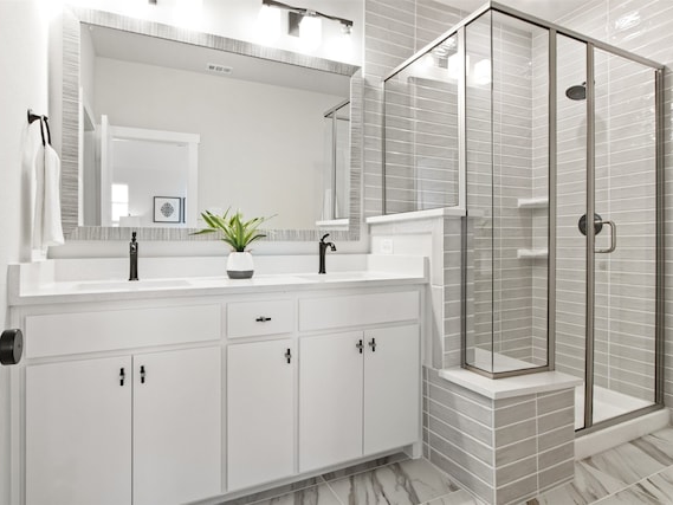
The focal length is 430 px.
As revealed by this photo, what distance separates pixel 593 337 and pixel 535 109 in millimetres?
1229

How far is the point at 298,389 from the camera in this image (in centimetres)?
187

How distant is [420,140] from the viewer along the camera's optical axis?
250 cm

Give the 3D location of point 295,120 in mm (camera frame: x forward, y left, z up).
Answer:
(2448, 240, 765)

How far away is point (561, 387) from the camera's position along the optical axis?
190 centimetres

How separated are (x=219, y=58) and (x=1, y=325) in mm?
1640

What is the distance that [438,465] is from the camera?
209 centimetres

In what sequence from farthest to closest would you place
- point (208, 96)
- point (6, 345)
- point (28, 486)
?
1. point (208, 96)
2. point (28, 486)
3. point (6, 345)

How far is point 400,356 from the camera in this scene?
2.13 m

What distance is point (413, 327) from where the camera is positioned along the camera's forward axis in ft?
7.10

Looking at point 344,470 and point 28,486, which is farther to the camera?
point 344,470

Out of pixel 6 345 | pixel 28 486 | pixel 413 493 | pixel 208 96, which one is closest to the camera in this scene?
pixel 6 345

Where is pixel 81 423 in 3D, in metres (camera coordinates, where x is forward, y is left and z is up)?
(1.48, 0.90, -0.60)

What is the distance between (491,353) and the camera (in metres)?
1.98

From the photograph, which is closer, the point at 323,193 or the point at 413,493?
the point at 413,493

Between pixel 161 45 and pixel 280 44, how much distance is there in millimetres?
656

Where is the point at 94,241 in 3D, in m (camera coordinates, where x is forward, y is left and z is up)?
(2.00, 1.16, 0.05)

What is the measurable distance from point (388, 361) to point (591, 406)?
3.71 ft

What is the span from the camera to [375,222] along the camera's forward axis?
2.63m

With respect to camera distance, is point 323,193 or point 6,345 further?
point 323,193

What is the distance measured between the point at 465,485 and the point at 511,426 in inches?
14.6

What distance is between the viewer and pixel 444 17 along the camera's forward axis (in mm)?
2907

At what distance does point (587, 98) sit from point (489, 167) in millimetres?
756
